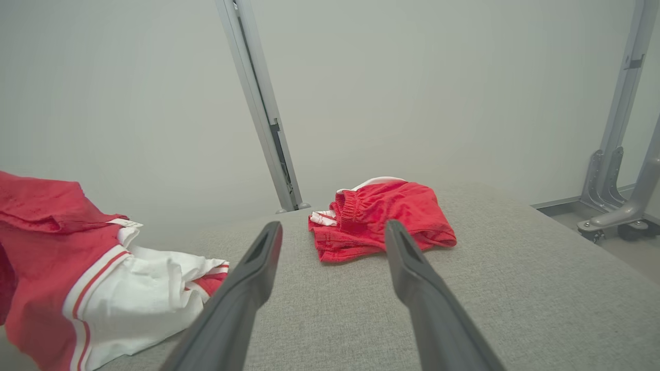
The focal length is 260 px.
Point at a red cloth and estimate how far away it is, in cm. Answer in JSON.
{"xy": [397, 200], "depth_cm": 32.8}
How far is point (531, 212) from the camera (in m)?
0.34
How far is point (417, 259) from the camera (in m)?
0.09
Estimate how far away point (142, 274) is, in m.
0.23
